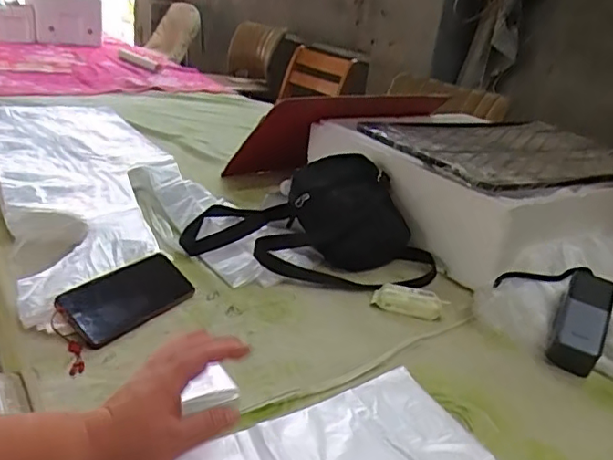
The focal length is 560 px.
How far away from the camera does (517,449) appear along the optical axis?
55.9 cm

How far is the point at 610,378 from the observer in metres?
0.668

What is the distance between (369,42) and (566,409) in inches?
94.16

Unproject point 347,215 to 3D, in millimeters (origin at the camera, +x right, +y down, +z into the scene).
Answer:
(62, -22, 862)

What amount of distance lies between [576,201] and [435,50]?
181.2cm

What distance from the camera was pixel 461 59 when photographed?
2519mm

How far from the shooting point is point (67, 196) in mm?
876

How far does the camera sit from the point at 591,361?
0.662 metres

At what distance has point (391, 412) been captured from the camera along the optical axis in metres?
0.574

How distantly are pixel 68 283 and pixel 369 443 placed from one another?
39.0cm

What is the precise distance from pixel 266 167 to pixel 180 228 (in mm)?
321

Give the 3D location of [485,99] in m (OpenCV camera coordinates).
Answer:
(0.556, -0.403, 1.737)

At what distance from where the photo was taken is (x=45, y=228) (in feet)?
2.581

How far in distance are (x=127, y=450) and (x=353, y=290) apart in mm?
449

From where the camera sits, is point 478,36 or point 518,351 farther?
point 478,36

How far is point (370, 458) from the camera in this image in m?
0.519

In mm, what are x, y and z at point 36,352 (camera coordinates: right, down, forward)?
(-296, 134, 613)

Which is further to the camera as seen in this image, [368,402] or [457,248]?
[457,248]

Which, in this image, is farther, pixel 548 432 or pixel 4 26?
pixel 4 26

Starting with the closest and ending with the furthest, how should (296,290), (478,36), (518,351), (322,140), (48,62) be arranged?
(518,351), (296,290), (322,140), (48,62), (478,36)

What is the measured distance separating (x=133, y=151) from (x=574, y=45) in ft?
5.175

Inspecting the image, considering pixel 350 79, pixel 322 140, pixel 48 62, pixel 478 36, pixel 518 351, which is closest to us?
pixel 518 351

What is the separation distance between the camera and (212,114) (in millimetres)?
1546
